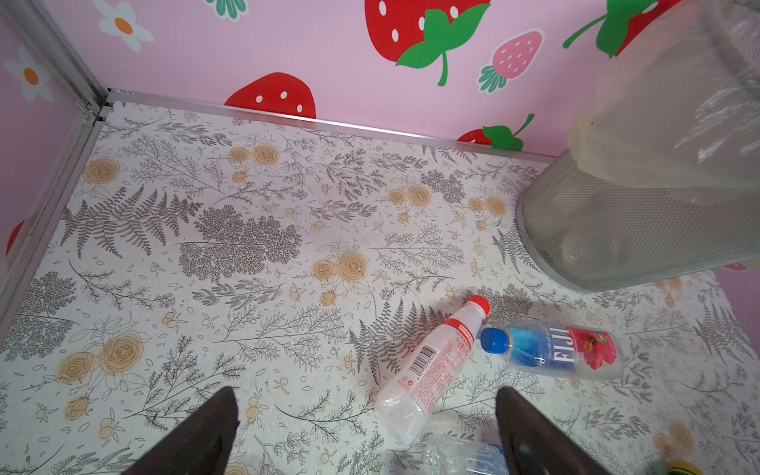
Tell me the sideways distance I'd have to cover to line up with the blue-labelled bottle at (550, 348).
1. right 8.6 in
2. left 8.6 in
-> 1
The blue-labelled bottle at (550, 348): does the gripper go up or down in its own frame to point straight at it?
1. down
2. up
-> 1
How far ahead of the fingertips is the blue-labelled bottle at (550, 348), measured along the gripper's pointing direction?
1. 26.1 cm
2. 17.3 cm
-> 2
